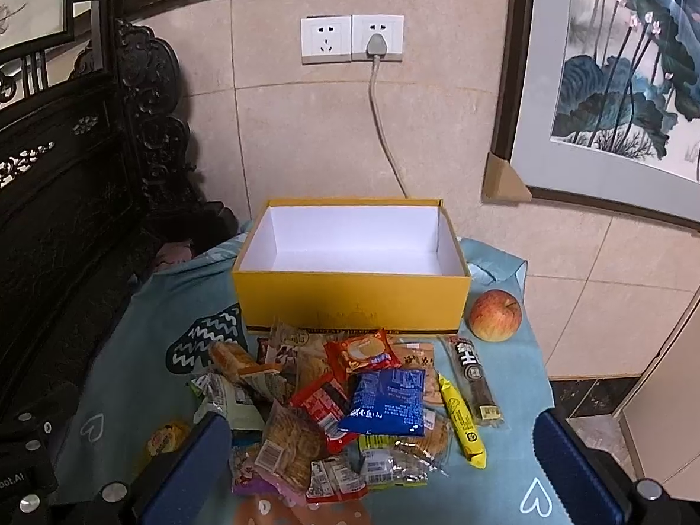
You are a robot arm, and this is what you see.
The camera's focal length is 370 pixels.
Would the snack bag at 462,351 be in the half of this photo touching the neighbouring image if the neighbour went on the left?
no

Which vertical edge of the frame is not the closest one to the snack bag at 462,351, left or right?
left

